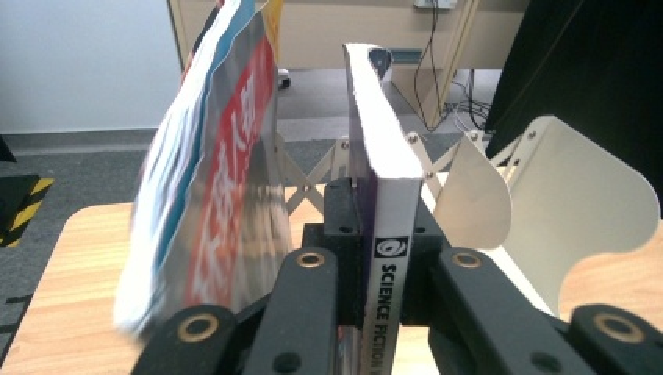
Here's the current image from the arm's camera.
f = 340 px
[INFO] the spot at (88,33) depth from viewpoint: 119.4 centimeters
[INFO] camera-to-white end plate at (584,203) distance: 32.0 centimeters
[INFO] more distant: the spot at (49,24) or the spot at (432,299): the spot at (49,24)
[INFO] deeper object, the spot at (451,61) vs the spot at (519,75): the spot at (451,61)
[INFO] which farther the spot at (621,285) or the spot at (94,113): the spot at (94,113)
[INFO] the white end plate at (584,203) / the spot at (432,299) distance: 32.6 centimeters
